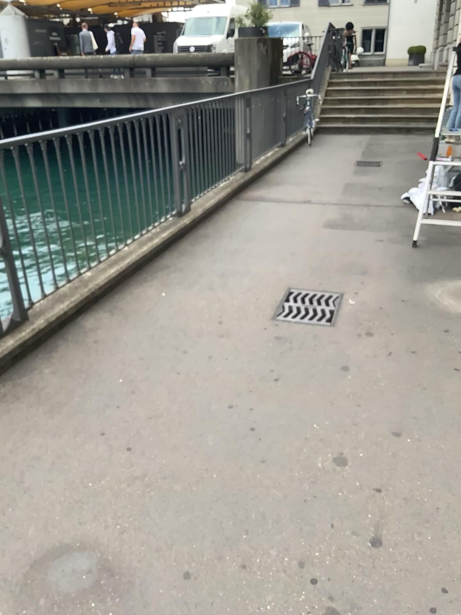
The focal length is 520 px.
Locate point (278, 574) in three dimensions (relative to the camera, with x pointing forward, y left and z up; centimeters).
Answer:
(167, -16, -88)

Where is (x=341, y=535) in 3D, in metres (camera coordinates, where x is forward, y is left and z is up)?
(1.80, -0.39, -0.82)

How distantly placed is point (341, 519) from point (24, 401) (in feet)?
5.32

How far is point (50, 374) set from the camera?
280 cm

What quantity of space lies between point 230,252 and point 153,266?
711 millimetres

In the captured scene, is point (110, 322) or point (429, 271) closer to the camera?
point (110, 322)

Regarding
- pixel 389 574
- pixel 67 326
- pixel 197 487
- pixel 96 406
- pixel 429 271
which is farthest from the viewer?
pixel 429 271

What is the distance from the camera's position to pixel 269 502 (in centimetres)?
195

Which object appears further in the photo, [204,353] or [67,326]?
[67,326]

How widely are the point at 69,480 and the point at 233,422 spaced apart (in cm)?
75

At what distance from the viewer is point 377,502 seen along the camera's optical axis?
6.34 feet

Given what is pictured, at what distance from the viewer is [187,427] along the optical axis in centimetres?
237

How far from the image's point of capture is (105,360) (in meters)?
2.93

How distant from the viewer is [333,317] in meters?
3.42

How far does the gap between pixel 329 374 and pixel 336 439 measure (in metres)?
0.54

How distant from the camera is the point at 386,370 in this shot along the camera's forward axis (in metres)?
2.77

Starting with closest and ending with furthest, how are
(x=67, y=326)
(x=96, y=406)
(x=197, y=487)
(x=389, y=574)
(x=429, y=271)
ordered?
(x=389, y=574)
(x=197, y=487)
(x=96, y=406)
(x=67, y=326)
(x=429, y=271)

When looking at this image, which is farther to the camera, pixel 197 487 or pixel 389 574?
pixel 197 487

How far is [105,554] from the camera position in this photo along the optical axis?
1.74 meters

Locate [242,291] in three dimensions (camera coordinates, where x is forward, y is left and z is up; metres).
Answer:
(3.84, -0.10, 0.07)

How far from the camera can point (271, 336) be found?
125 inches

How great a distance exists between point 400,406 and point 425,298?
54.5 inches

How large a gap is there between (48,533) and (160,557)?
0.43m
